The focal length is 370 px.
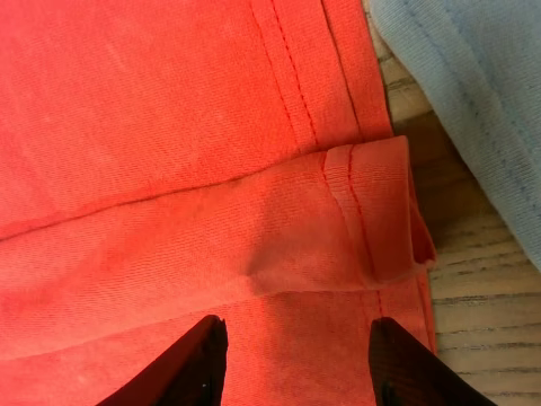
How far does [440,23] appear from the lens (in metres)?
0.088

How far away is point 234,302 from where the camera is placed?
132 millimetres

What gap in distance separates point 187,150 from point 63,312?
8.0 cm

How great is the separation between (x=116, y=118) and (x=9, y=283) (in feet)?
0.279

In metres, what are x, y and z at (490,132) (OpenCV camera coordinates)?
(0.057, -0.018, 0.091)

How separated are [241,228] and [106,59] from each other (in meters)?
0.070

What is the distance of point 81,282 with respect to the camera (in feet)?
0.453

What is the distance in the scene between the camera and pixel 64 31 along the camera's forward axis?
4.79 inches

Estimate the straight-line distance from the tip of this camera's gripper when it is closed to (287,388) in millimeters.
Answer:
56

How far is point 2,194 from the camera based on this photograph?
14.7 centimetres

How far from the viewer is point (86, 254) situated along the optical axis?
0.138 metres

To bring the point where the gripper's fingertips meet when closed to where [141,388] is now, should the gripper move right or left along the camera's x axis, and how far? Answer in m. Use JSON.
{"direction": "left", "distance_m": 0.027}

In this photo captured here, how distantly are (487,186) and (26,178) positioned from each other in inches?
6.18

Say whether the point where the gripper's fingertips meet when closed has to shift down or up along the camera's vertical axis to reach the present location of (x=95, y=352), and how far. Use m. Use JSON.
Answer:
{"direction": "down", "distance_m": 0.029}

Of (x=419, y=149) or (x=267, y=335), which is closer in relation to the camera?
(x=419, y=149)

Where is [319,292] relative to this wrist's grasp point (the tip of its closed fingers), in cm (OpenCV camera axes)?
(1.0, -0.5, 2.7)

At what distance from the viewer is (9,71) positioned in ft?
0.431

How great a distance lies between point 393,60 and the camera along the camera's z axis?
0.312 feet

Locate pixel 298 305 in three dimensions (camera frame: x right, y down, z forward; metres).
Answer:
(0.010, 0.035, 0.126)

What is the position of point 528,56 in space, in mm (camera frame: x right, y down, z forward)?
(62, -35, 83)

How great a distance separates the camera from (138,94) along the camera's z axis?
12.0cm

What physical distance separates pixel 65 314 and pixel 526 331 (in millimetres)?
159

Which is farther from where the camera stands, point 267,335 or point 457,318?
point 267,335

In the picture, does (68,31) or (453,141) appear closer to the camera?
(453,141)

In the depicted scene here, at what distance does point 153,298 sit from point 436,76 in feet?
0.368
